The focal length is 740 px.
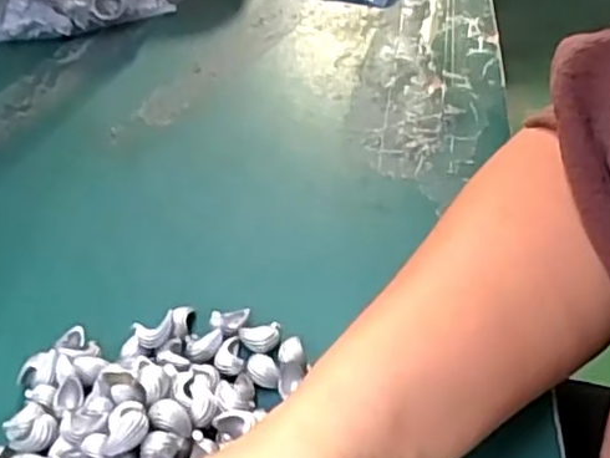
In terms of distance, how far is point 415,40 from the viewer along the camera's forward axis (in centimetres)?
50.7

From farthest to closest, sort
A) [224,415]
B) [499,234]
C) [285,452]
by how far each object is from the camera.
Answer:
[224,415] > [499,234] > [285,452]

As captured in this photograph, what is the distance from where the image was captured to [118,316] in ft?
1.305

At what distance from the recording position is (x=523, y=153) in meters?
0.329

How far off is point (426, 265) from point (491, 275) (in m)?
0.026

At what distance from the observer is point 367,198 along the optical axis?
0.424 metres

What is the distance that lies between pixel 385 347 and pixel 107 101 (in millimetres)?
321

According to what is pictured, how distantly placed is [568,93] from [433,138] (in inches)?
5.80

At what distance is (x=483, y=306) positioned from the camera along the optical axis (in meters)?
0.273

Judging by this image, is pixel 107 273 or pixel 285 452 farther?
pixel 107 273

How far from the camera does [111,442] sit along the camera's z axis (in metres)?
0.307

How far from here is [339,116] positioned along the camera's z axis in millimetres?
460

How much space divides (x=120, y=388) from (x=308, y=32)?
299 millimetres

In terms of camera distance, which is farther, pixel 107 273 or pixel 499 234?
pixel 107 273

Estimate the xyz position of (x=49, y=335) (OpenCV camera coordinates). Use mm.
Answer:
(-128, 53, 393)

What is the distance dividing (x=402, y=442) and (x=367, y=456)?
1.7cm

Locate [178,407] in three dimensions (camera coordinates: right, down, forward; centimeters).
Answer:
(-5.2, 7.3, 32.1)

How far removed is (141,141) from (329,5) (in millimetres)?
179

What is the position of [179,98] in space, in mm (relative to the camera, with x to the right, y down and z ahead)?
(-83, -87, 497)

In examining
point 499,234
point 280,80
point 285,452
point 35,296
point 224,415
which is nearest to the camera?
point 285,452

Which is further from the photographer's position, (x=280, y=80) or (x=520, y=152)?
(x=280, y=80)

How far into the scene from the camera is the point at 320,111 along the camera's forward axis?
469 mm

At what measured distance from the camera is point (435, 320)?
26.7 centimetres
